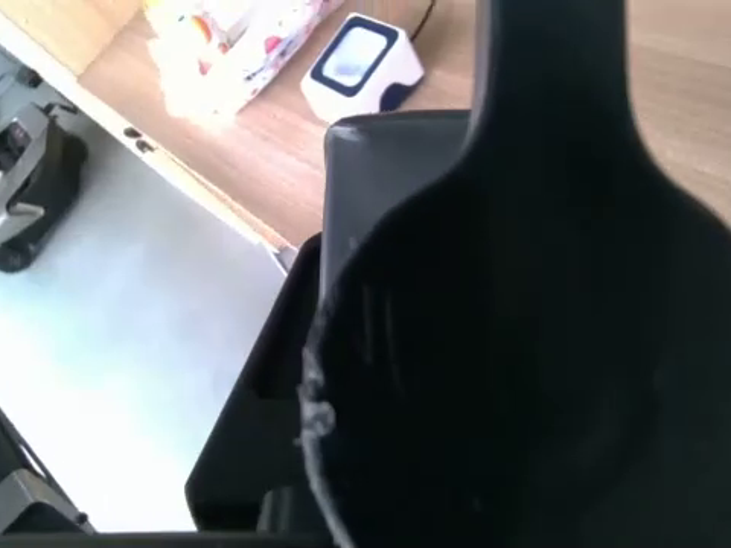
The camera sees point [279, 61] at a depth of 0.7 m.
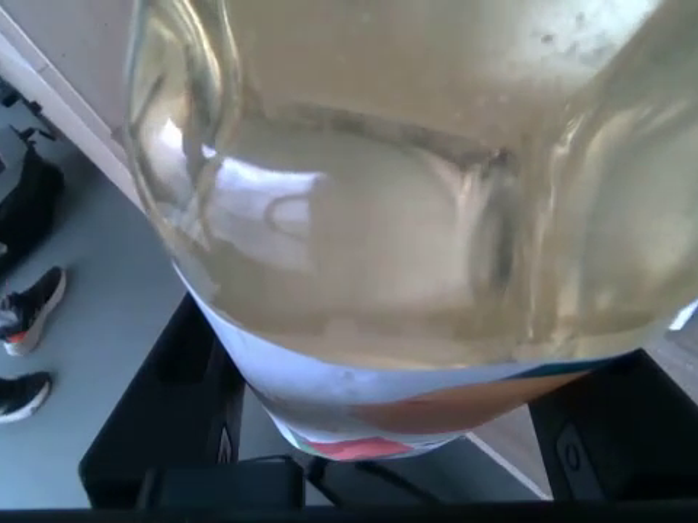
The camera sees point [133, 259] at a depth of 1.5 m.
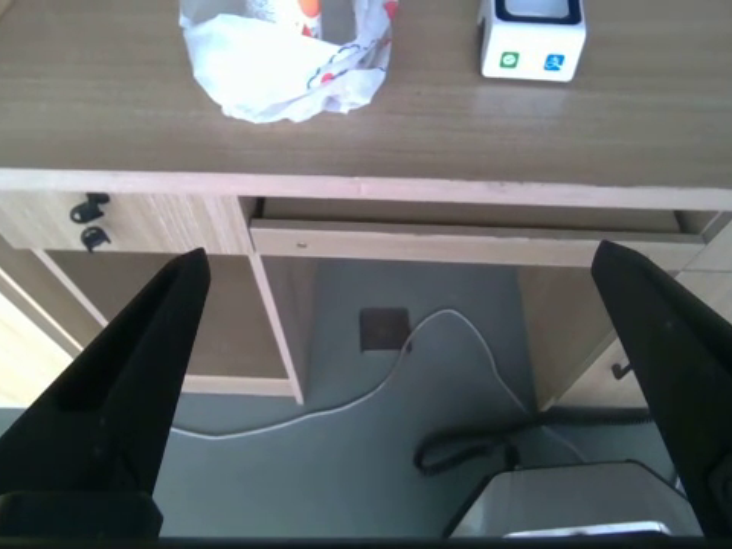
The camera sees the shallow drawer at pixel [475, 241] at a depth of 0.6 m.
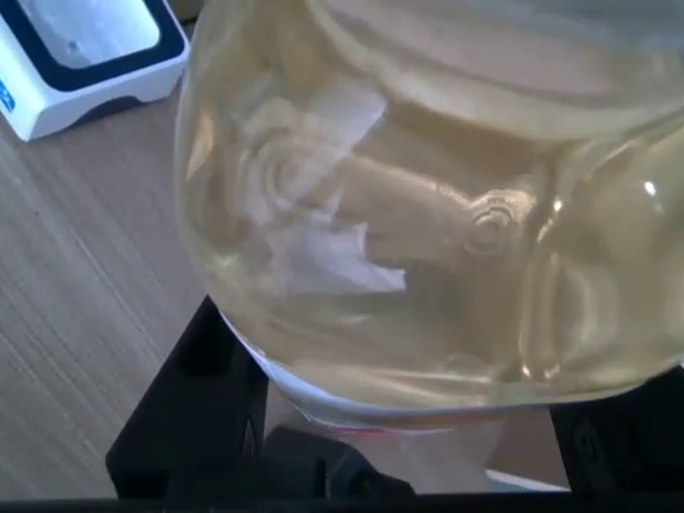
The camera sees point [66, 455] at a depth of 0.3 m.
